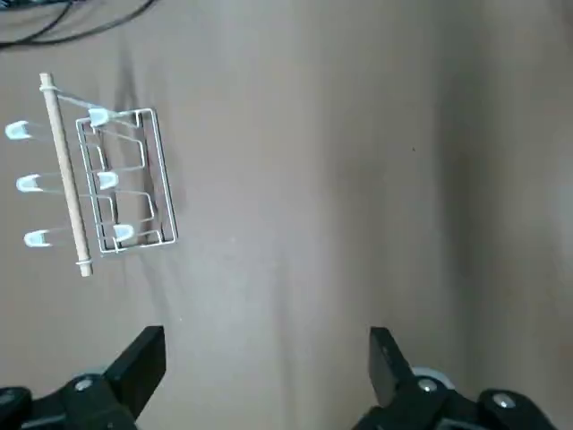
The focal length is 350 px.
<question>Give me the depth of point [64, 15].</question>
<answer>Approx. 22.6 in</answer>
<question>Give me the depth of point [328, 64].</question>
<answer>Approx. 22.8 in</answer>
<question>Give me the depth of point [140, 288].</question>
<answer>Approx. 24.2 in</answer>
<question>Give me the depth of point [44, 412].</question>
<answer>Approx. 3.7 in</answer>
